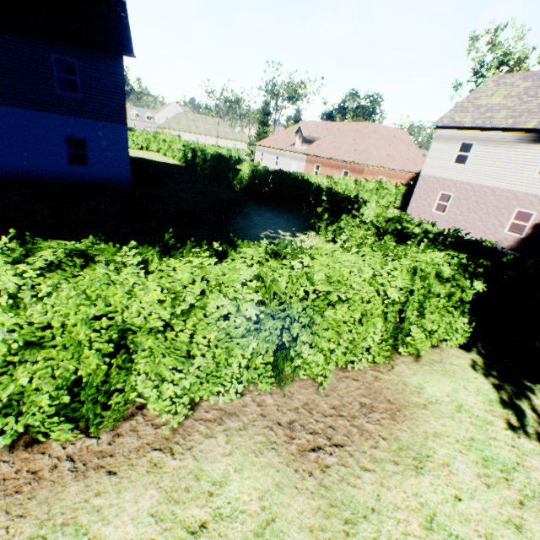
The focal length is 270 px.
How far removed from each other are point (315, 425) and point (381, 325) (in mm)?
2129

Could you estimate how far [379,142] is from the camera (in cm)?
2925

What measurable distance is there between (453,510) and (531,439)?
2388mm

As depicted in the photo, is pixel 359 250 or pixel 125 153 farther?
pixel 125 153

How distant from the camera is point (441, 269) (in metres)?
5.05

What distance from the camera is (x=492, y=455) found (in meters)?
4.15

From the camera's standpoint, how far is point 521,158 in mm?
16469

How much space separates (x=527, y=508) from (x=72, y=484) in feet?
18.6

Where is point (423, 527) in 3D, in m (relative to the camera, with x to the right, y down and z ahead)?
(1.81, 3.03, 3.17)

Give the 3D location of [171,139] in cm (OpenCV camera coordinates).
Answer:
(-1279, -1696, 3512)

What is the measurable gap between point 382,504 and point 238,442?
1934mm

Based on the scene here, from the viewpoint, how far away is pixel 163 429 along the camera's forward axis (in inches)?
147

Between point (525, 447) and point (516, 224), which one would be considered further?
point (516, 224)

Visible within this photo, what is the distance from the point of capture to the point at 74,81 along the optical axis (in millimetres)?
20672

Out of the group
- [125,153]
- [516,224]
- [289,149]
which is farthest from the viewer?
[289,149]

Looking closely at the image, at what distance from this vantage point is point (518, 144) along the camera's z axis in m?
16.6

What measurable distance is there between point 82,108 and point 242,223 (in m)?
10.6

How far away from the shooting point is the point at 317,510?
317 cm

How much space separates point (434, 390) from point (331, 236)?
320 inches

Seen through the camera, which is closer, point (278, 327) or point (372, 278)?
point (278, 327)

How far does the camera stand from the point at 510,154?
16.9 metres

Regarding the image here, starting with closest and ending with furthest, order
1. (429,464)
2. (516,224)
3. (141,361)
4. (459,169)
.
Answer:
(141,361)
(429,464)
(459,169)
(516,224)

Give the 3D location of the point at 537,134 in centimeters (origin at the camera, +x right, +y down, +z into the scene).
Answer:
(1564, -793, 1581)
